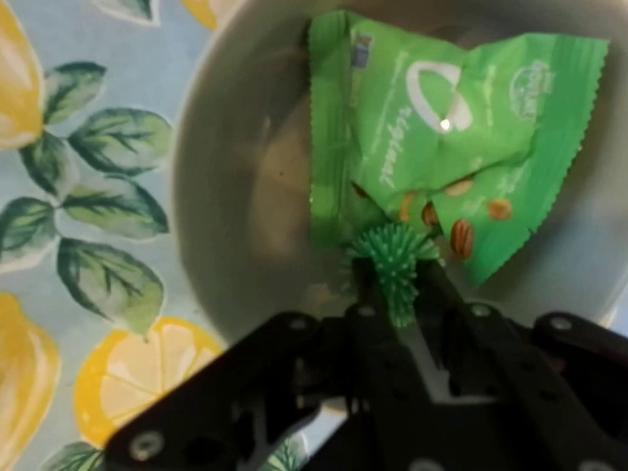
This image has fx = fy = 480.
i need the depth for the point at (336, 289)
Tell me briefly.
Somewhere near 19 cm.
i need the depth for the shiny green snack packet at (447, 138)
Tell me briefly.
Somewhere near 15 cm.
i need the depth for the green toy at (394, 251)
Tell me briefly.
Somewhere near 17 cm.
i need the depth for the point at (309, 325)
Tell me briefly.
Somewhere near 12 cm.
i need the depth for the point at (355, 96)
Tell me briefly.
Somewhere near 15 cm.
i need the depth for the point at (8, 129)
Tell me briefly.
Somewhere near 17 cm.
